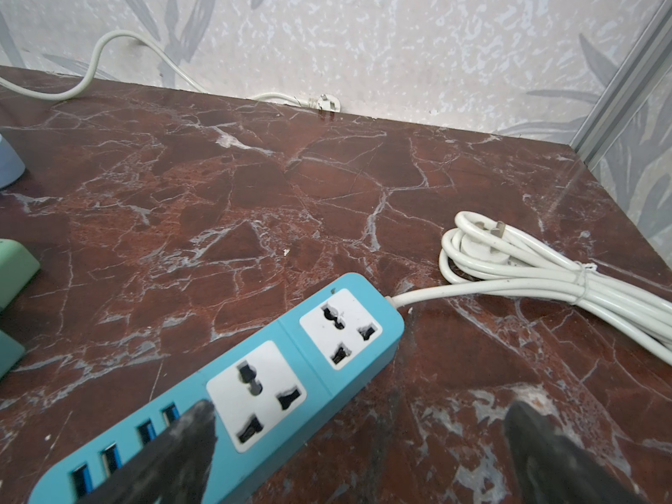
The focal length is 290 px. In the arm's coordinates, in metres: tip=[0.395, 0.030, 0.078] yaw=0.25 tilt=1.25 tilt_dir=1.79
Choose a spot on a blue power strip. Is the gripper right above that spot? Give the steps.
Blue power strip: pixel (263, 381)
Spot straight below the gripper: (338, 463)
Gap right in the picture ~ -0.038 m
Gap up in the picture ~ 0.024 m
Picture right, in the arm's axes = (cos(yaw), sin(yaw)) = (cos(0.25), sin(0.25)) = (0.969, 0.247)
Picture up, in the arm's axes = (-sin(yaw), cos(yaw)) = (-0.247, 0.969)
Move = gap right * picture right + gap up * picture up = -0.038 * (0.969, 0.247) + 0.024 * (-0.247, 0.969) = (-0.043, 0.014) m
New position = tip + move = (0.395, 0.030) + (-0.043, 0.014) = (0.352, 0.044) m
Distance to move = sqrt((-0.043)**2 + 0.014**2) = 0.045 m
Lined up (within 0.02 m)? 0.045 >= 0.02, so no
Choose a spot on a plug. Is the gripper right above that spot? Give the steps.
Plug: pixel (486, 243)
Spot straight below the gripper: (338, 463)
Gap right in the picture ~ 0.102 m
Gap up in the picture ~ 0.121 m
Picture right, in the arm's axes = (cos(yaw), sin(yaw)) = (cos(0.25), sin(0.25)) = (0.969, 0.247)
Picture up, in the arm's axes = (-sin(yaw), cos(yaw)) = (-0.247, 0.969)
Move = gap right * picture right + gap up * picture up = 0.102 * (0.969, 0.247) + 0.121 * (-0.247, 0.969) = (0.069, 0.142) m
New position = tip + move = (0.395, 0.030) + (0.069, 0.142) = (0.464, 0.172) m
Distance to move = sqrt(0.069**2 + 0.142**2) = 0.158 m
Lined up (within 0.02 m)? 0.158 >= 0.02, so no
